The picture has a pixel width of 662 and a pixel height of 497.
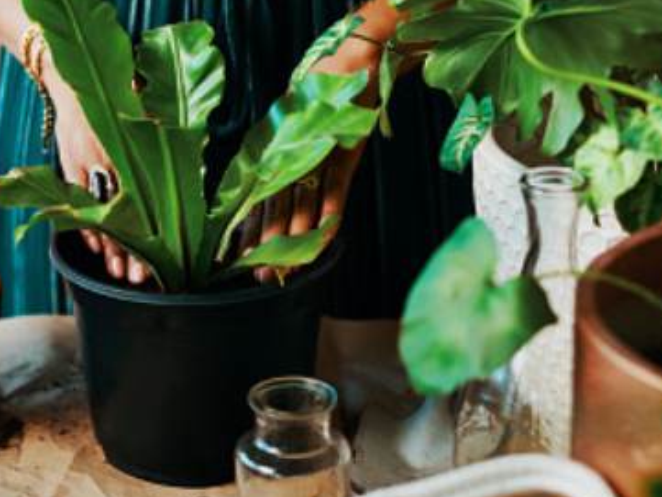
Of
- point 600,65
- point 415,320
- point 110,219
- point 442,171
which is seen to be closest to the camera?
point 415,320

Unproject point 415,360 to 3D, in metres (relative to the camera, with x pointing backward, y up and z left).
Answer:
(-0.68, -0.05, -0.04)

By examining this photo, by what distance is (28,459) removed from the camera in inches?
47.1

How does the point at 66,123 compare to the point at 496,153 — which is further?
the point at 66,123

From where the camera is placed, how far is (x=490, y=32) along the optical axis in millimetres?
911

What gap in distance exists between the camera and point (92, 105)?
1108 mm

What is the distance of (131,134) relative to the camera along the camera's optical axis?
1.09 metres

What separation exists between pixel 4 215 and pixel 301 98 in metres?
0.70

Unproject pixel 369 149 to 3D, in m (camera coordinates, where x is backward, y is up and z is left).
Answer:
(-1.60, 0.11, -0.04)

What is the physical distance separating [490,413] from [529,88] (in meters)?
0.28

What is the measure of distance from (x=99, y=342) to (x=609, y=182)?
1.43ft

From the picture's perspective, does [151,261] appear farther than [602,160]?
Yes

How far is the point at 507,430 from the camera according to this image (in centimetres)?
107

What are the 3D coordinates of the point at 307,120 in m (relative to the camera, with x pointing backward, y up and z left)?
(-1.06, 0.09, 0.02)

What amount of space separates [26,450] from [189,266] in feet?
0.73

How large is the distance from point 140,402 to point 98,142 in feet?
0.75

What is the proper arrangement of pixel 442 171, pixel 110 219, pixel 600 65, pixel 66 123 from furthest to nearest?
pixel 442 171 > pixel 66 123 > pixel 110 219 > pixel 600 65

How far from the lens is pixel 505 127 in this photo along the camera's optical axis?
1145 mm

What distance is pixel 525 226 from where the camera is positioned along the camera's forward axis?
3.42 ft

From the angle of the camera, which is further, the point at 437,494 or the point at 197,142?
the point at 197,142

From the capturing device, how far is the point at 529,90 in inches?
35.3

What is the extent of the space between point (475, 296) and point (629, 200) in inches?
11.3

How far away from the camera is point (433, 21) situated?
35.8 inches
